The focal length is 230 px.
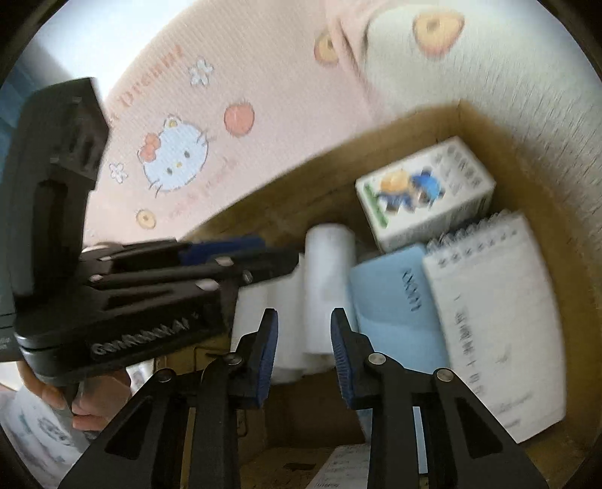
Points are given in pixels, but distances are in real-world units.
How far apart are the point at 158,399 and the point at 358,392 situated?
6.6cm

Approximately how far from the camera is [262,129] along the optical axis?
38.5 cm

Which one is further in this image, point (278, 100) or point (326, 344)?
point (278, 100)

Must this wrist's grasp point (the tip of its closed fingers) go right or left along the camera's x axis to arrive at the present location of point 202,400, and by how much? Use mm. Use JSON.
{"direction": "left", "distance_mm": 30}

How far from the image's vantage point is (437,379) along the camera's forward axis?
0.062 meters

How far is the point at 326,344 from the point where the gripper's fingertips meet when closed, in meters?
0.034

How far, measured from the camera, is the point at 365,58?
0.837ft

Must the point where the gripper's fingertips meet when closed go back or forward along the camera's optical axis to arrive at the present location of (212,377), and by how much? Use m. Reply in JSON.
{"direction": "back", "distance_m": 0.065}

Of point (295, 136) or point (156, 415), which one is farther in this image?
point (295, 136)

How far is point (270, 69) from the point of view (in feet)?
0.970

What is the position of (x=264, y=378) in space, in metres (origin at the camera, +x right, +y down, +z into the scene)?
(-0.013, 0.047, 0.075)

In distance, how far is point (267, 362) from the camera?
8.5cm

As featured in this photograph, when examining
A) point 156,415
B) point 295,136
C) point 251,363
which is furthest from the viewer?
point 295,136

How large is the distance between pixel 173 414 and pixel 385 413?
0.066m

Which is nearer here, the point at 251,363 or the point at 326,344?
the point at 251,363

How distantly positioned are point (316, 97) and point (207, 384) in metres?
0.408

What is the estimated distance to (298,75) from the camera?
0.302 m

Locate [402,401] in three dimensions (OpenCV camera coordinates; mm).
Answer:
(31, 46, 55)

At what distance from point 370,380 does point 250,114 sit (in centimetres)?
43.3

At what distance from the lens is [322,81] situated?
0.995 feet

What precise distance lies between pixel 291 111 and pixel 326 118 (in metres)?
0.064

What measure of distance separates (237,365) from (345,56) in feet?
1.333

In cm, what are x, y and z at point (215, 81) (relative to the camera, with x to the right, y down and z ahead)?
(-15.1, -30.4, 31.1)

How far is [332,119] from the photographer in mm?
350

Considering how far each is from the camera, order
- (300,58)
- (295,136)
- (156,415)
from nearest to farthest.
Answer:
(156,415) < (300,58) < (295,136)

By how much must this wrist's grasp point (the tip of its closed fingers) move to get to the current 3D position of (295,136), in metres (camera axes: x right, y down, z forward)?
(-0.007, -0.247, 0.259)

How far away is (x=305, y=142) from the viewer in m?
0.392
